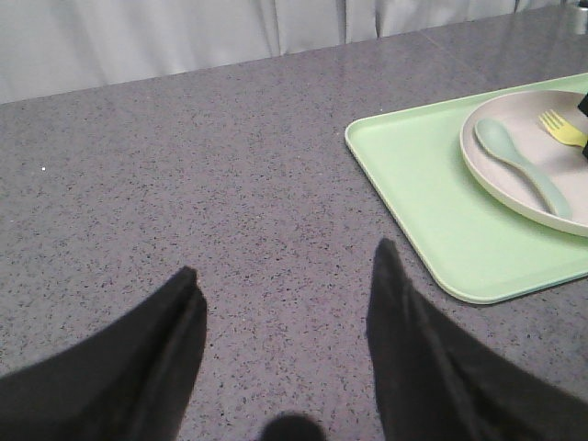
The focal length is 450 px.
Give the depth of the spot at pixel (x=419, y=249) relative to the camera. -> The spot at pixel (x=419, y=249) is at a depth of 38.4 centimeters.
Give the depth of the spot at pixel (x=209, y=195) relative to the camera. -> The spot at pixel (x=209, y=195) is at a depth of 46.5 centimeters.
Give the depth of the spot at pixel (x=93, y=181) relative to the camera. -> The spot at pixel (x=93, y=181) is at a depth of 49.2 centimeters.
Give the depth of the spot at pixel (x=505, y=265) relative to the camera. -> The spot at pixel (x=505, y=265) is at a depth of 38.0 centimeters.
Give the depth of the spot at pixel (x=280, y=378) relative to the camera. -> The spot at pixel (x=280, y=378) is at a depth of 31.8 centimeters.
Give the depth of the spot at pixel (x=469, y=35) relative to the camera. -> The spot at pixel (x=469, y=35) is at a depth of 72.1 centimeters.
